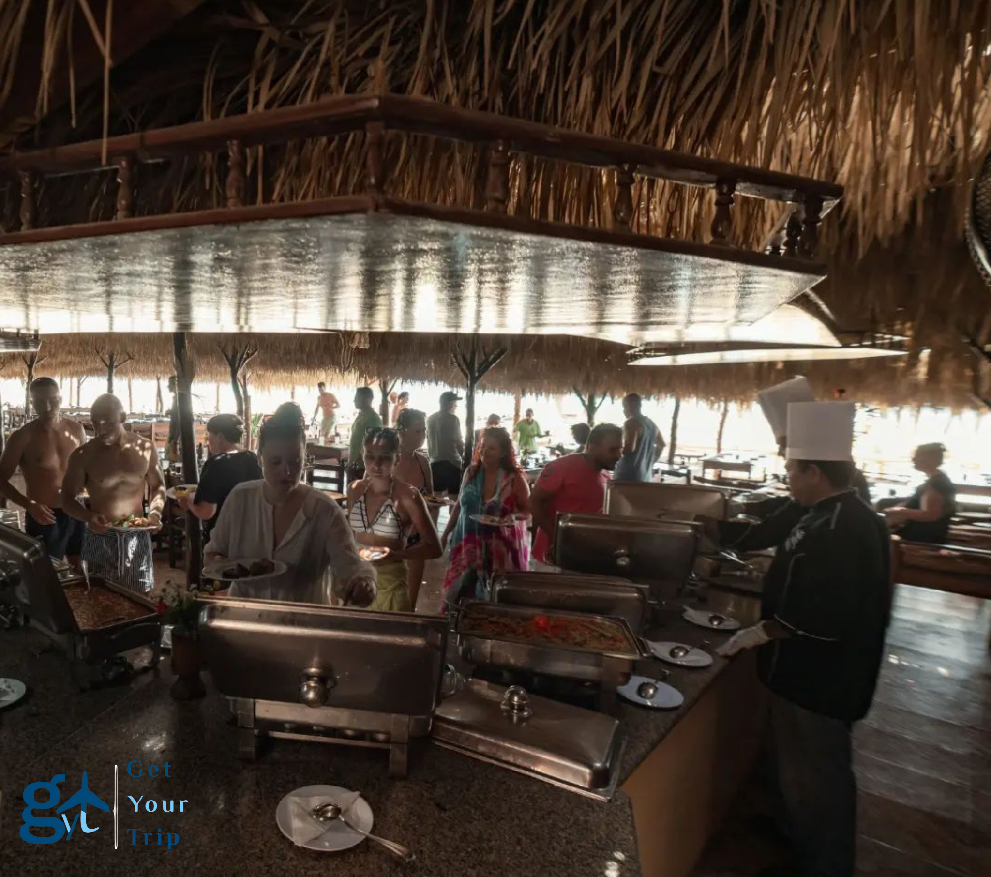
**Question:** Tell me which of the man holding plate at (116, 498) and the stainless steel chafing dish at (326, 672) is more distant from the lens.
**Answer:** the man holding plate

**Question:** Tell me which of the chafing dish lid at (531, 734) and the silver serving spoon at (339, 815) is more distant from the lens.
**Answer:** the chafing dish lid

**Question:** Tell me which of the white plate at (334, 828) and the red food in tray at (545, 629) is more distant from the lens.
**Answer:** the red food in tray

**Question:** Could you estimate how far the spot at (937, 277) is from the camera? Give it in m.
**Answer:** 3.733 metres

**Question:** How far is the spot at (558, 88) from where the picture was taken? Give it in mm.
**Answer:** 1602 millimetres

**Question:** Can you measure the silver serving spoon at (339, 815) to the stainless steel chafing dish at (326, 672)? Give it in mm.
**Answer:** 277 millimetres

